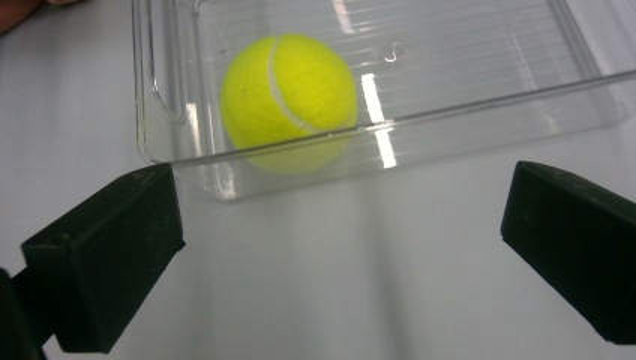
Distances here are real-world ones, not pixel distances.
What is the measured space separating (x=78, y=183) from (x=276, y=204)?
12.6cm

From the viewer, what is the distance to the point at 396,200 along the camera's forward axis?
7.56 inches

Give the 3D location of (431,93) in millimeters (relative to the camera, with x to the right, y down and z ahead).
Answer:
(74, -56, 211)

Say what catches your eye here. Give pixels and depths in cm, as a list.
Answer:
- tennis ball (290, 96): 13.6 cm

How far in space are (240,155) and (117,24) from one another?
186mm

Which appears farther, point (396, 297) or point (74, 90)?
point (74, 90)

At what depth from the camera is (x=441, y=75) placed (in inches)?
8.46

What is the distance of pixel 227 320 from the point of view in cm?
17.8

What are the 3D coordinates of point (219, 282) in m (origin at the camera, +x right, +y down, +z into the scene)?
(-0.055, 0.058, 0.183)

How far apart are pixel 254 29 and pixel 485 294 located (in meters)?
0.223

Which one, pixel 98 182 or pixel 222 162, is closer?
pixel 222 162

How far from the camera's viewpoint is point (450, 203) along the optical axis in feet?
0.624

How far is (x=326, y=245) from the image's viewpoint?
0.187m

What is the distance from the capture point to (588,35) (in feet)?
0.711

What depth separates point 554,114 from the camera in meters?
0.199

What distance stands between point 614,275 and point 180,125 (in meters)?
0.213

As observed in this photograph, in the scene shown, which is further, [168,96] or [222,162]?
[168,96]

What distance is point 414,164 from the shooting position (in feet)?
0.648
